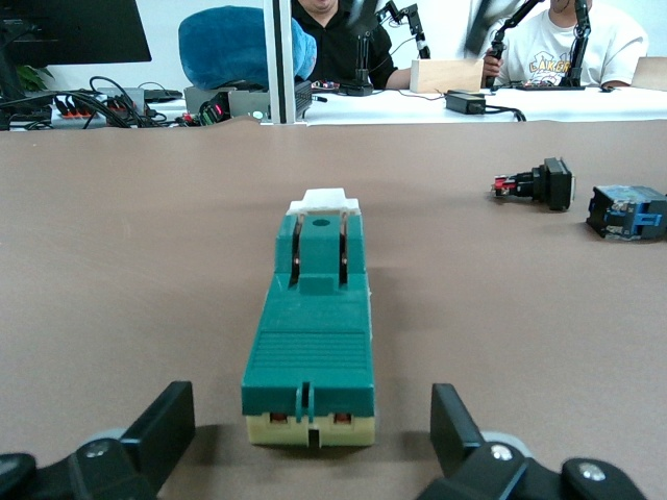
camera to pixel (x=152, y=386) distance pls Answer: It's 166 millimeters away.
Say the depth of pixel (x=136, y=145). Answer: 566 millimeters or so.
How far apart, point to point, are pixel (x=136, y=145) and pixel (x=141, y=130)? Answer: About 114 millimeters, straight-line.
Work out which of pixel (x=483, y=102) and pixel (x=112, y=422) is closer to the camera. Answer: Going with pixel (x=112, y=422).
How far into the scene is pixel (x=431, y=402), counting from the camera? Answer: That's 147 millimeters.
Find the distance between pixel (x=141, y=130) and the camera. Answer: That's 661 millimeters.
Are the camera and pixel (x=155, y=275) separated by more than 300 millimeters? Write 1 for yes and 0 for no. Answer: 0
